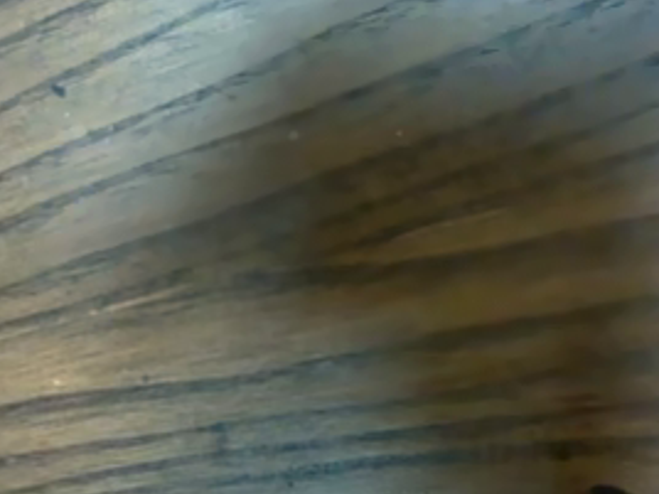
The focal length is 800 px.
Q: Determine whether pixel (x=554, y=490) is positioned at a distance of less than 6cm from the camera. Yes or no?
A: no
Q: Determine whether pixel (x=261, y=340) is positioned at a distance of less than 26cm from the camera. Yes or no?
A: yes
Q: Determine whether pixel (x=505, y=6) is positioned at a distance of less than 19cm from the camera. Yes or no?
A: yes
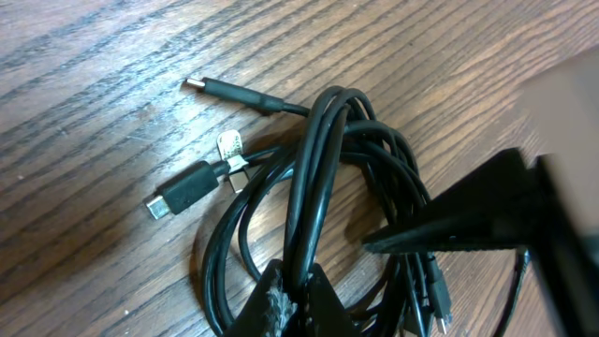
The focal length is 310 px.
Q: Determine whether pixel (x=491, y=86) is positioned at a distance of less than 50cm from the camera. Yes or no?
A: yes
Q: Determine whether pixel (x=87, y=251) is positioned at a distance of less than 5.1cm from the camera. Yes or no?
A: no
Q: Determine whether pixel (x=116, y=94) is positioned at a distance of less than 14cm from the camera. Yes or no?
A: yes
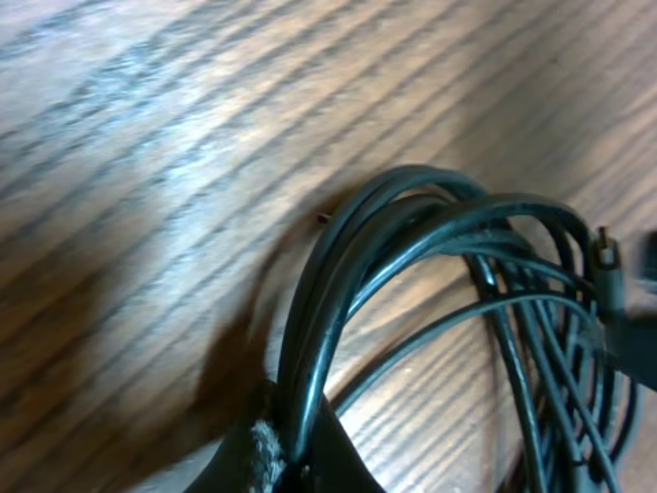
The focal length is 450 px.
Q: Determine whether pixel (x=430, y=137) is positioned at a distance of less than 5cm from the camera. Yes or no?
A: no
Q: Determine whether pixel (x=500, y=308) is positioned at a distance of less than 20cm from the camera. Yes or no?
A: yes
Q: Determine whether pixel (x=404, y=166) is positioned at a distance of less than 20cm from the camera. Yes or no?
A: yes
